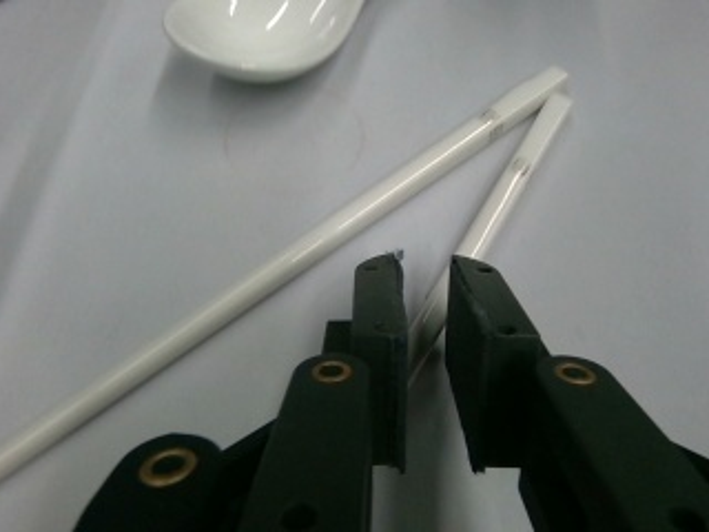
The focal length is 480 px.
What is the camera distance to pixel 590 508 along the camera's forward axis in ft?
0.162

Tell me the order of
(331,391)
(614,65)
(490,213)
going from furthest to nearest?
(614,65) → (490,213) → (331,391)

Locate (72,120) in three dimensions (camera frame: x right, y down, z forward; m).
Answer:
(-0.082, -0.042, 0.144)

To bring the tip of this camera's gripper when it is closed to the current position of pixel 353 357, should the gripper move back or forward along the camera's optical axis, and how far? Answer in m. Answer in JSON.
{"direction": "back", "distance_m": 0.042}

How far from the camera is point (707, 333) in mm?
111

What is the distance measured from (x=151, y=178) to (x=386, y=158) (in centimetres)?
6.5

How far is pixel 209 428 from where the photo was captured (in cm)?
10.5

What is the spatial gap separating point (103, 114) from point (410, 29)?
0.324 ft

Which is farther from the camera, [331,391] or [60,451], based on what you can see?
[60,451]

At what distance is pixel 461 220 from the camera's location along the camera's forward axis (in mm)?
126

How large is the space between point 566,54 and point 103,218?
0.483ft

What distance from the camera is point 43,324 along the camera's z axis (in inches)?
4.60

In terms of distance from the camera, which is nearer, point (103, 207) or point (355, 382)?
point (355, 382)

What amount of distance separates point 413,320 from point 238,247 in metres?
0.048

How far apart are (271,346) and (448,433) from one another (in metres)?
0.044

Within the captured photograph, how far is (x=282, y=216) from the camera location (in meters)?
0.128

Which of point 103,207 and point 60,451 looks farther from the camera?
point 103,207

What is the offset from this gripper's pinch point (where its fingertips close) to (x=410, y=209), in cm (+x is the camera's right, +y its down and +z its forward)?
(-0.1, -2.3, 1.5)

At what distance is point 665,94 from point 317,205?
0.374 ft

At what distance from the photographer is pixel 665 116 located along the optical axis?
14.0 centimetres

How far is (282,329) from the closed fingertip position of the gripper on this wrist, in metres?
0.034

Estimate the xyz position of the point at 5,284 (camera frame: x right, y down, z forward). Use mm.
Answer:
(-85, 5, 122)

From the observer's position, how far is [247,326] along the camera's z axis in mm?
115

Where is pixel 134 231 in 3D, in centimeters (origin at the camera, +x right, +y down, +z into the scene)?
(-5.7, -0.9, 12.7)

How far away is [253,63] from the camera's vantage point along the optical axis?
12.6 centimetres

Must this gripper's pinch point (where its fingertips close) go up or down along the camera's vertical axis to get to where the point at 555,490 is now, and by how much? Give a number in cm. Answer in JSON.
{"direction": "down", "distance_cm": 2.1}

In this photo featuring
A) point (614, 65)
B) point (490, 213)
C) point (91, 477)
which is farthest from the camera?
point (614, 65)
